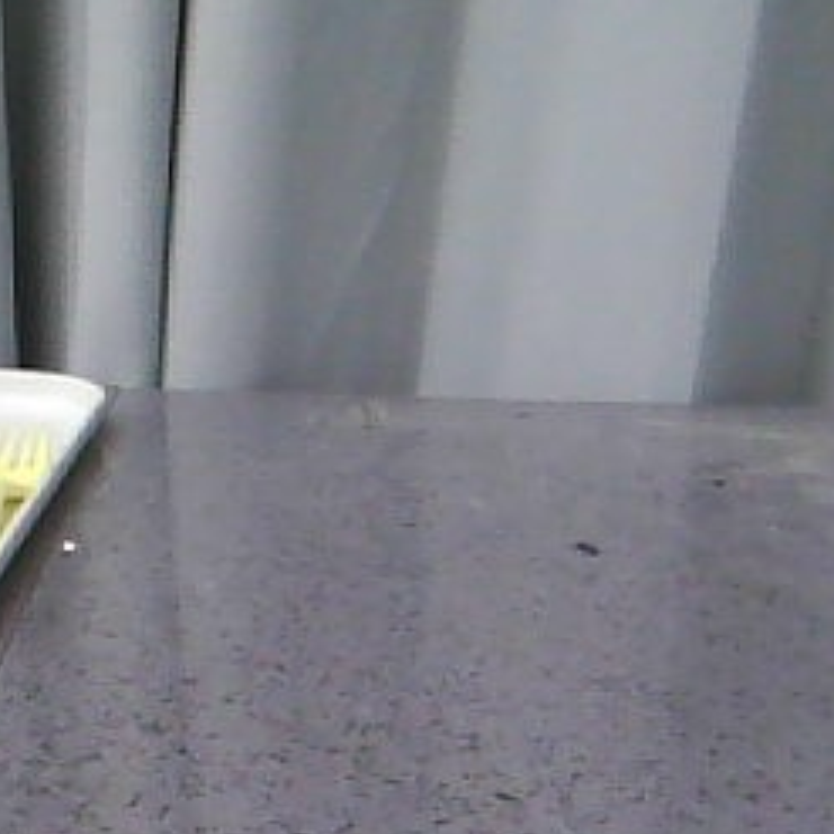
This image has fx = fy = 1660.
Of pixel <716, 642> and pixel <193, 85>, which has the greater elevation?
Pixel <193, 85> is higher.
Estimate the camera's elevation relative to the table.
The camera is at 173mm.
